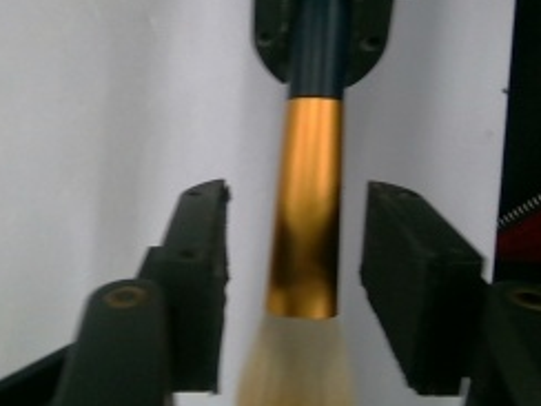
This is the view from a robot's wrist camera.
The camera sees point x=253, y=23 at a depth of 105 mm.
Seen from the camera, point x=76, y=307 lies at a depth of 186 mm.
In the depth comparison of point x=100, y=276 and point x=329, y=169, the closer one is point x=329, y=169.
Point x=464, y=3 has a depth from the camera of 205 mm.
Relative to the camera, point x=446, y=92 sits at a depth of 205 mm.
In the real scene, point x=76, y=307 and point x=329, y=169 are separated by 133 mm, point to point.
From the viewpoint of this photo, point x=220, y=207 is 100 mm away.
